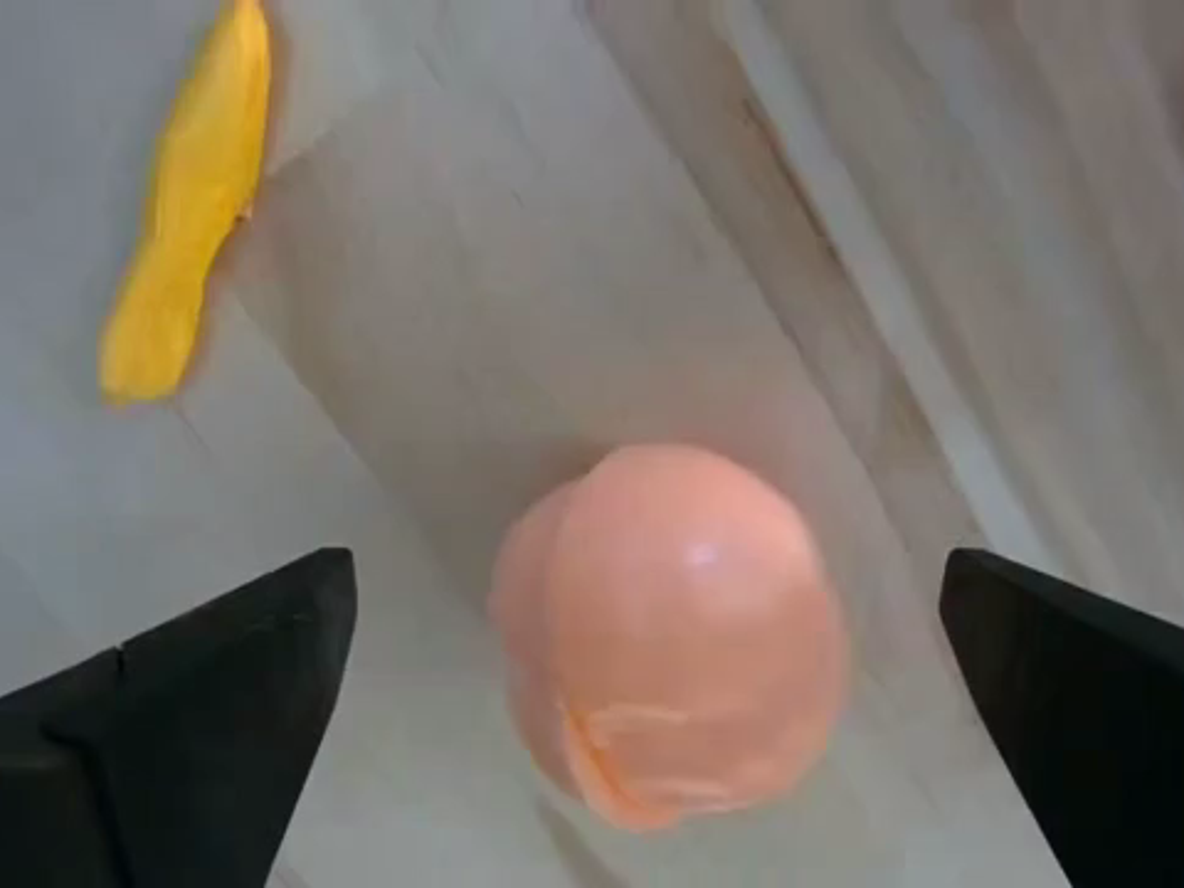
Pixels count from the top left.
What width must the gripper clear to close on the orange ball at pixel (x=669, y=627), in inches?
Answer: roughly 1.9 inches
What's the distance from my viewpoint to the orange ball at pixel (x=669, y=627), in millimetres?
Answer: It's roughly 107 millimetres from the lens.
